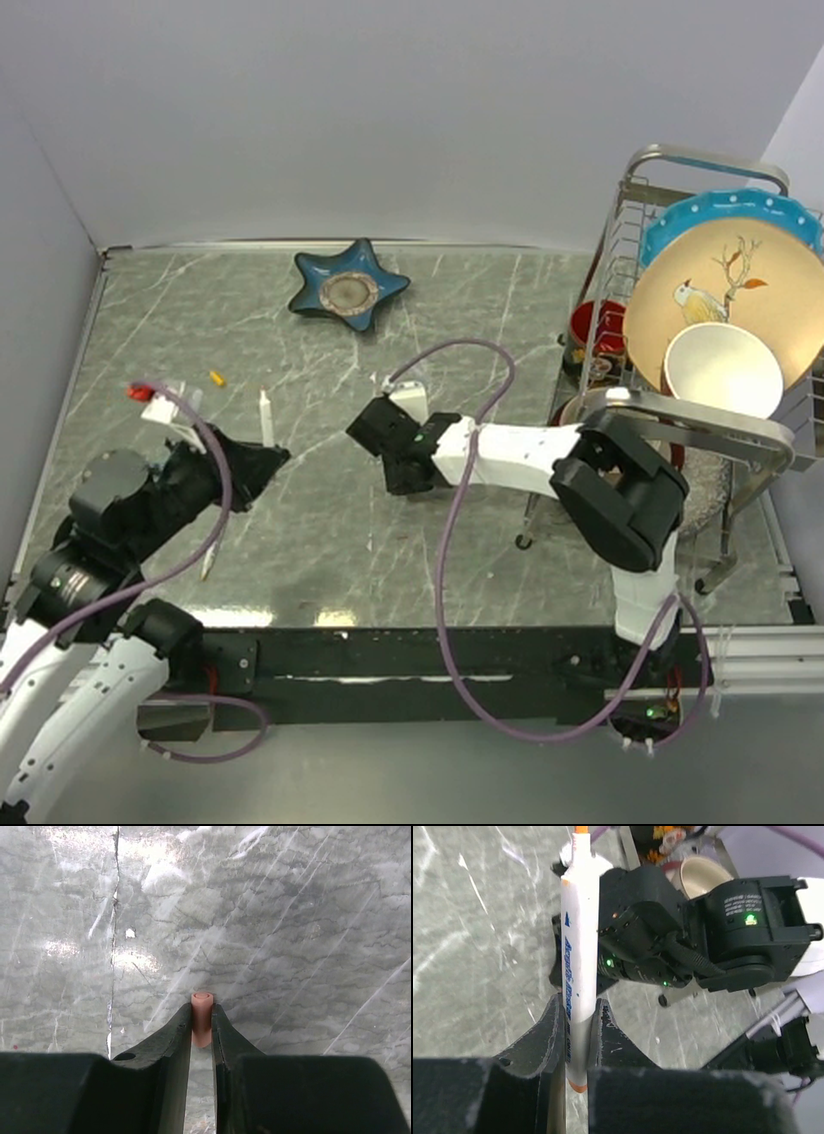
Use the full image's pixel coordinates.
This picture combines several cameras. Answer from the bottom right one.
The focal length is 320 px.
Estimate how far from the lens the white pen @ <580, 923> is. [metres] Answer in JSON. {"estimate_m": 0.100}
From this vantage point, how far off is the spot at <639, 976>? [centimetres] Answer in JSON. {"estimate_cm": 30.1}
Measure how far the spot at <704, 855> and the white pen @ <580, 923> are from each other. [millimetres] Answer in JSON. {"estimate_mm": 777}
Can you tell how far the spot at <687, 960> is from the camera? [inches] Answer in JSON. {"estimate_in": 10.1}
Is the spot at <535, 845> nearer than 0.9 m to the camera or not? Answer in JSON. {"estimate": true}
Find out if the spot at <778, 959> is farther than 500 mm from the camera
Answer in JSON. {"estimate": false}
